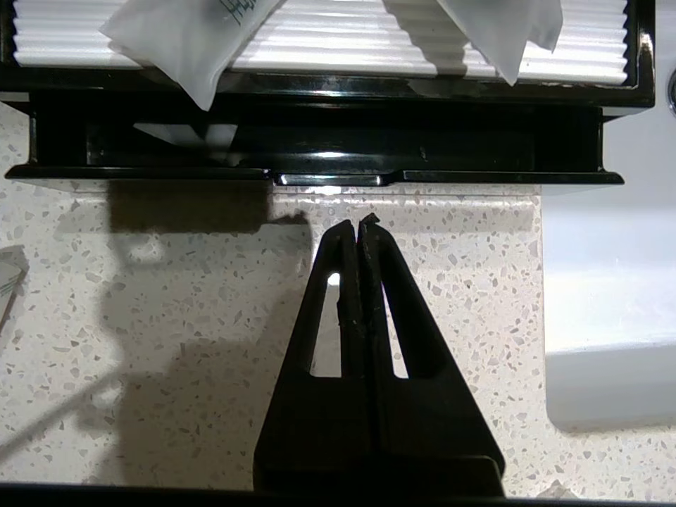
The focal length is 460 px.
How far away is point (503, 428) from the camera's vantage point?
226 millimetres

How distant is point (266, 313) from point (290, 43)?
0.116 meters

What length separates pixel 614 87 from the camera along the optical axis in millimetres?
161

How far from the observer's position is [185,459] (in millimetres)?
203

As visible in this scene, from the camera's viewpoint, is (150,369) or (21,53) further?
(150,369)

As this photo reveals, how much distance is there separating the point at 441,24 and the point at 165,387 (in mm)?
182

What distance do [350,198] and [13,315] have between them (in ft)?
0.519

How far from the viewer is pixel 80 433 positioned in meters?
0.197

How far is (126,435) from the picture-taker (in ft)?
0.654

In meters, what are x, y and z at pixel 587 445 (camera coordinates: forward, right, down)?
(0.232, 0.125, 0.096)

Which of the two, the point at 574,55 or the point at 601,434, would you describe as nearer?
the point at 574,55

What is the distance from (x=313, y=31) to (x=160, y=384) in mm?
158

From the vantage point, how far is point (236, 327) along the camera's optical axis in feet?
0.679

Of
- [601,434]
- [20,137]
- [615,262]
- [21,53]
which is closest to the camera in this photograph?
[21,53]

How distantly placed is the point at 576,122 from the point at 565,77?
30 mm

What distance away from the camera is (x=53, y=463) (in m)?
0.195

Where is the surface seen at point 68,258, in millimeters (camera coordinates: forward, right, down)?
(197, -119, 2)

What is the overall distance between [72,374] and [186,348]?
0.167 ft

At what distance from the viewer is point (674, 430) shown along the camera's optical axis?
9.43 inches

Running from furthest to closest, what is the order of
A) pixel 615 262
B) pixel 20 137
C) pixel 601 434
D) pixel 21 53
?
pixel 615 262
pixel 601 434
pixel 20 137
pixel 21 53

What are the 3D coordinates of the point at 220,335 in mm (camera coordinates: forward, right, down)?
(206, -54, 37)

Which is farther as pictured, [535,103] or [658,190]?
[658,190]

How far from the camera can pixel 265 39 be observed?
141 mm
